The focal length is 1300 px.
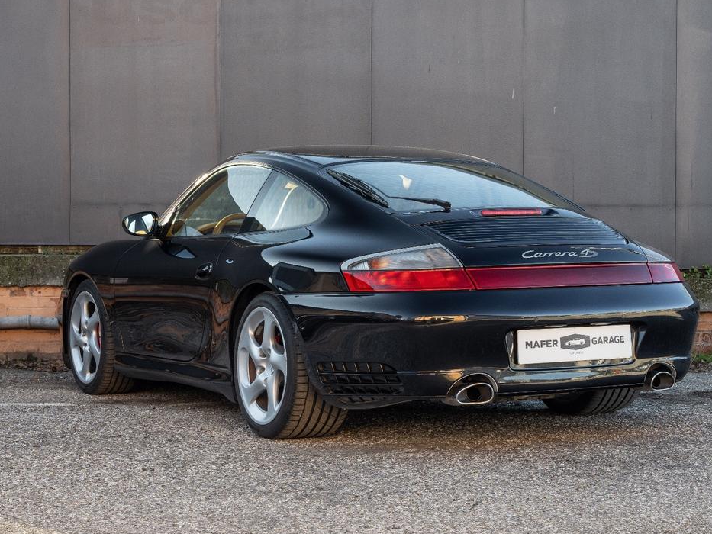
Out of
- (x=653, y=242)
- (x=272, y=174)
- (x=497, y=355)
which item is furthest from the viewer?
(x=653, y=242)

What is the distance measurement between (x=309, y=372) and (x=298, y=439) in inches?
17.5

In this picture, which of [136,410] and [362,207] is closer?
[362,207]

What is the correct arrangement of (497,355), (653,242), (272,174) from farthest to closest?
(653,242) > (272,174) > (497,355)

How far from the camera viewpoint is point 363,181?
583 cm

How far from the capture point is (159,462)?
5.22 meters

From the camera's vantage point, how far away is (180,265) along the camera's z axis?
6458 mm

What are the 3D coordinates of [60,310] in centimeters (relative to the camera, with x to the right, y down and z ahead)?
(-177, 26, 784)

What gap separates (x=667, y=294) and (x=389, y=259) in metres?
1.22

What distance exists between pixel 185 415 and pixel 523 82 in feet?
16.7

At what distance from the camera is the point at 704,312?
9479 mm

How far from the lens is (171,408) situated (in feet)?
22.3

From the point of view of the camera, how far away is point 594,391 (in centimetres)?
614

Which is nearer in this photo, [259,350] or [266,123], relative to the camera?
[259,350]

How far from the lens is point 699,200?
1042cm

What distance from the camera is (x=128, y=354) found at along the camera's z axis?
6.99m

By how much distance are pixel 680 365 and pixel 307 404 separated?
159 cm

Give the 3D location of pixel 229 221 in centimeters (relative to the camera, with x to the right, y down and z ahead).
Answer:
(-61, -22, 628)

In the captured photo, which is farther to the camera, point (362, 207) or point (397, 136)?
point (397, 136)

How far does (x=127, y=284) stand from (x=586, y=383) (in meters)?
2.76

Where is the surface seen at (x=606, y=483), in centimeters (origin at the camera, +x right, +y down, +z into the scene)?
(92, 80, 478)

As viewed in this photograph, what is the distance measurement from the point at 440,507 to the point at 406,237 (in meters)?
1.27

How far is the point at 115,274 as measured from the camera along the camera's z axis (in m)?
7.09
